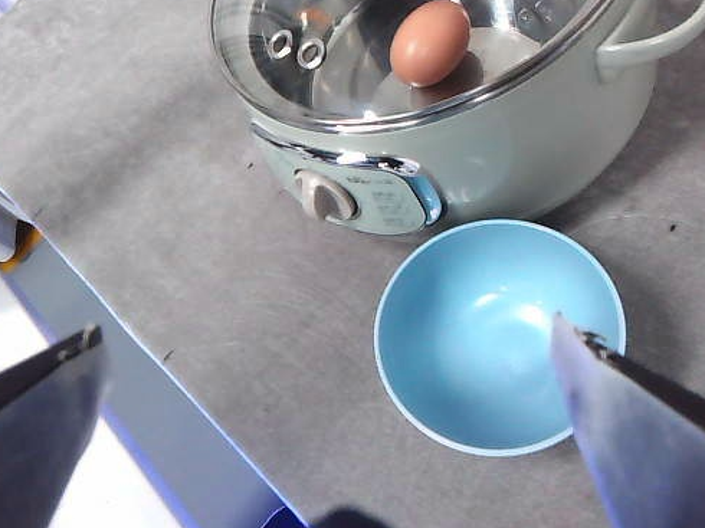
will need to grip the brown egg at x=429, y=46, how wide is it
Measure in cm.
Around 5.6 cm across.
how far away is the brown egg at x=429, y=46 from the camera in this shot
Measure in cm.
Looks like 38.6 cm.
